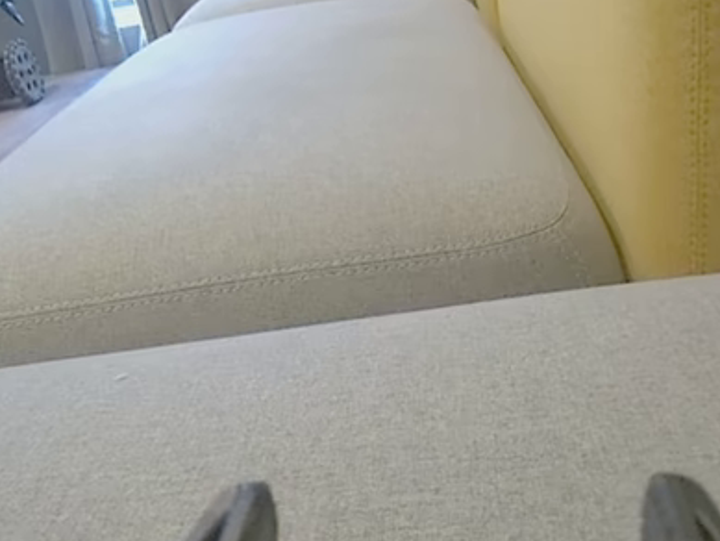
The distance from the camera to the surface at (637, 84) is 22 in.
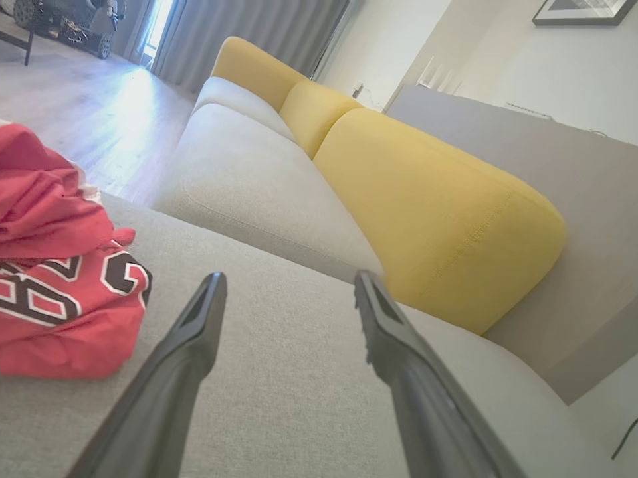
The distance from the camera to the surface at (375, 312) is 3 in.
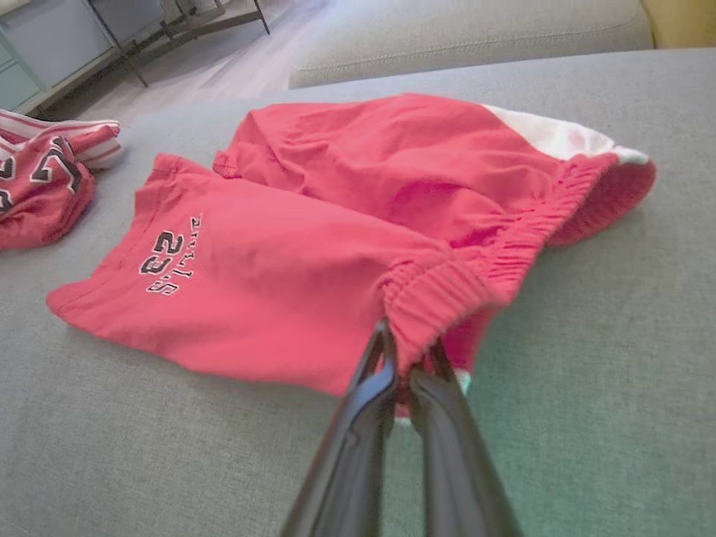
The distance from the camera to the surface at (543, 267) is 7 in.
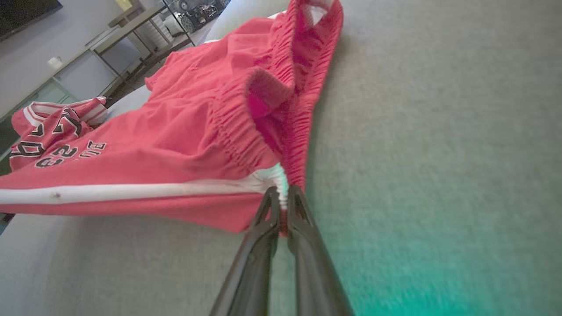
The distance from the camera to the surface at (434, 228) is 3 in.
